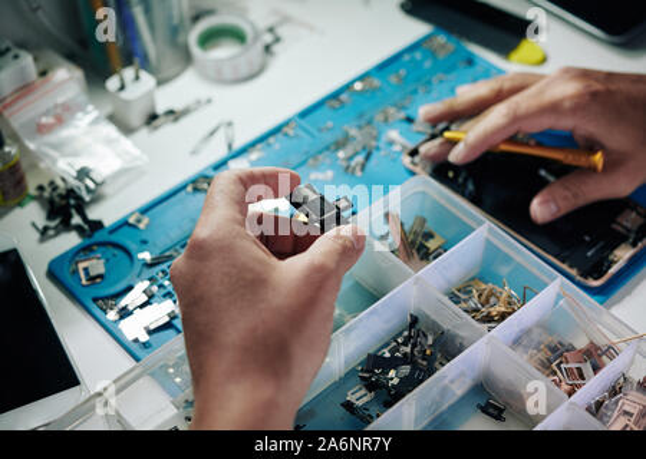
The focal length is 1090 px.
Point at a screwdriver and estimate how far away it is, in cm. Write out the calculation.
Pixel: (543, 152)
Edges: (442, 135), (603, 162)
Apparent size = √((603 - 442)² + (162 - 135)²) = 163 px
Actual size ≈ 9.0 cm
Distance = focal length × actual size / apparent size = 1090 × 9.0 / 163 = 60.2 cm
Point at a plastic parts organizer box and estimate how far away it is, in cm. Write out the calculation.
Pixel: (437, 311)
Edges: (53, 423), (609, 311)
Apparent size = √((609 - 53)² + (423 - 311)²) = 567 px
Actual size ≈ 28.3 cm
Distance = focal length × actual size / apparent size = 1090 × 28.3 / 567 = 54.4 cm
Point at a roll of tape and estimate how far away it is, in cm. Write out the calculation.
Pixel: (227, 48)
Edges: (190, 33), (264, 63)
Apparent size = √((264 - 190)² + (63 - 33)²) = 80 px
Actual size ≈ 5.1 cm
Distance = focal length × actual size / apparent size = 1090 × 5.1 / 80 = 69.5 cm
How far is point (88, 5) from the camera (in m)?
0.652
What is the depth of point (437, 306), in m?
0.550
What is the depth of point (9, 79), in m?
0.639
